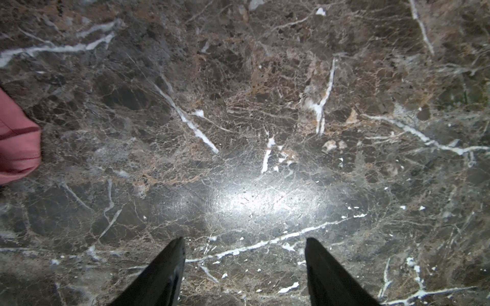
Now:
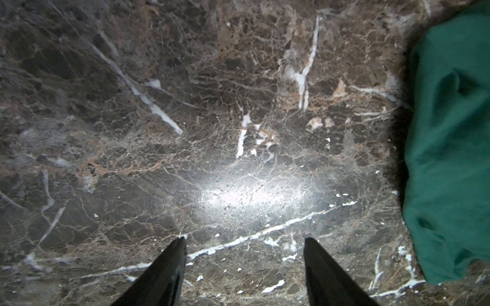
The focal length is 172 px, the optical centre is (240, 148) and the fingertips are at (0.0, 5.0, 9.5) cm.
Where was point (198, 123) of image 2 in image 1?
[231, 144]
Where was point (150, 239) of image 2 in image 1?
[186, 239]
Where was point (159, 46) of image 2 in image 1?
[204, 85]
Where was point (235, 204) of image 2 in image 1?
[259, 212]
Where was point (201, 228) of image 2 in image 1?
[229, 231]
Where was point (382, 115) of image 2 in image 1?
[390, 139]
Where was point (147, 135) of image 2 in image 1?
[190, 153]
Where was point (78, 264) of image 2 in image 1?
[127, 256]
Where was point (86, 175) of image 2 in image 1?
[140, 184]
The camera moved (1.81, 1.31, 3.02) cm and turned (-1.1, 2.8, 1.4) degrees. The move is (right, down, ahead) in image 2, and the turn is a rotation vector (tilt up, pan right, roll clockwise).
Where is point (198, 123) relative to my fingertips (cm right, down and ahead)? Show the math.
In image 1: (231, 144)
Lens distortion: small
Without the rotation = (231, 144) rotated by (1.1, -2.8, -1.4) degrees = (222, 141)
Parallax in x = 222 − 198 = 24 px
Pixels from centre = 222 − 240 = -18 px
Depth = (focal length × move right − pixels from centre × move ahead) ÷ parallax = (172 × 1.81 − (-18) × 3.02) ÷ 24 = (311.32 − (-54.36)) ÷ 24 = 365.68 ÷ 24 = 15.2 cm
Right of the camera = (x − centre x) × depth ÷ focal length = (198 − 240) × 15.2 ÷ 172 = -3.7 cm
Down from the camera = (y − centre y) × depth ÷ focal length = (123 − 148) × 15.2 ÷ 172 = -2.2 cm
From the fingertips = (right, down, depth) − fingertips = (-3.7, -2.2, 15.2) − (0.0, 5.0, 9.5) = (-3.7, -7.2, 5.7) cm
Between the fingers? no
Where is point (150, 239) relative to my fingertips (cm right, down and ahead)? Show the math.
In image 1: (186, 239)
Lens distortion: small
Without the rotation = (186, 239) rotated by (1.1, -2.8, -1.4) degrees = (179, 238)
Parallax in x = 179 − 150 = 29 px
Pixels from centre = 179 − 240 = -61 px
Depth = (focal length × move right − pixels from centre × move ahead) ÷ parallax = (172 × 1.81 − (-61) × 3.02) ÷ 29 = (311.32 − (-184.22)) ÷ 29 = 495.54 ÷ 29 = 17.1 cm
Right of the camera ≈ -9.0 cm
Down from the camera ≈ 8.5 cm
From the fingertips = (right, down, depth) − fingertips = (-9.0, 8.5, 17.1) − (0.0, 5.0, 9.5) = (-9.0, 3.5, 7.6) cm
Between the fingers? no
